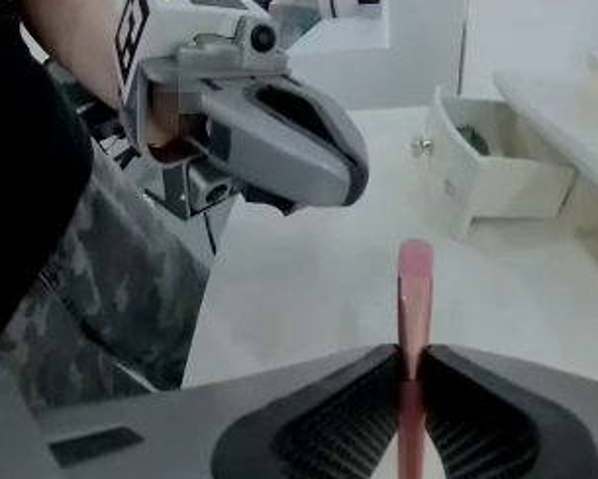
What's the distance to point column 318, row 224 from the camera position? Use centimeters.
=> I'd estimate 27.3 centimeters.
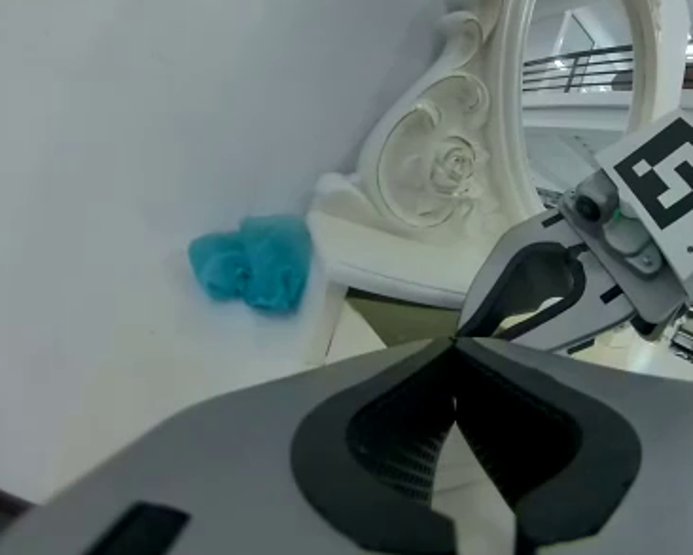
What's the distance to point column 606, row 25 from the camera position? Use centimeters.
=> I'd estimate 26.2 centimeters.
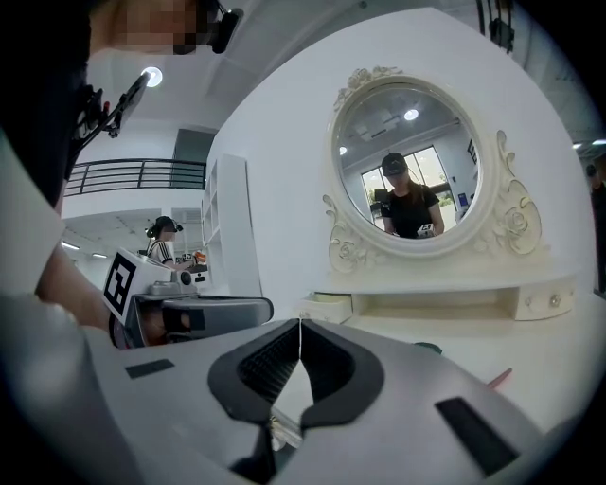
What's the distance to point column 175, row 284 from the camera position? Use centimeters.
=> I'd estimate 12.9 centimeters.
